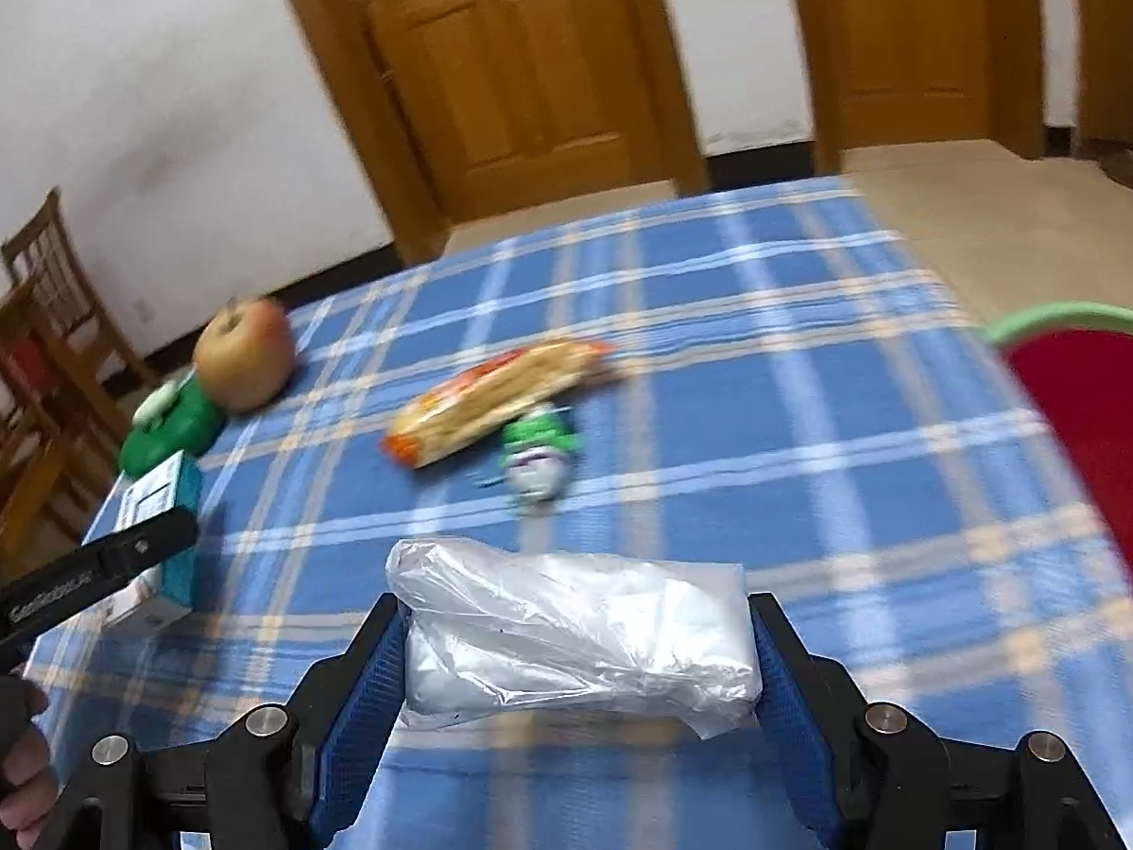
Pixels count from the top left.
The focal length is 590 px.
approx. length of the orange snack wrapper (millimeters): 94
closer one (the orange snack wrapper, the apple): orange snack wrapper
